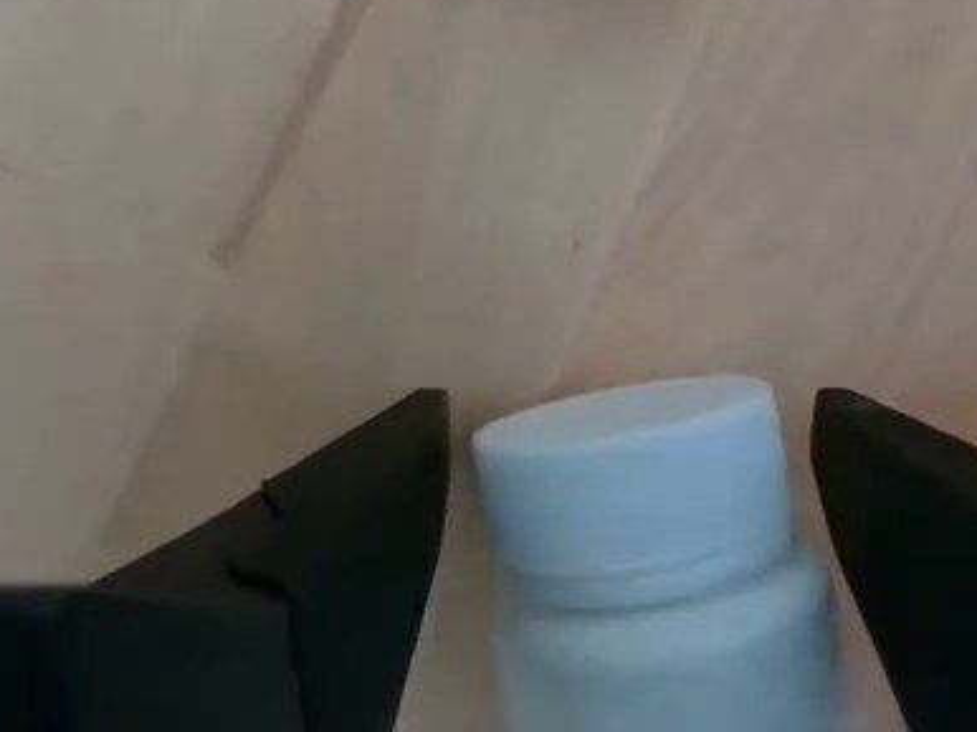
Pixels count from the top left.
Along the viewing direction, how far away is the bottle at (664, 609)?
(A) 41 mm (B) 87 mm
B
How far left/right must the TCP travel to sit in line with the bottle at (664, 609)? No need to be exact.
right 2 mm
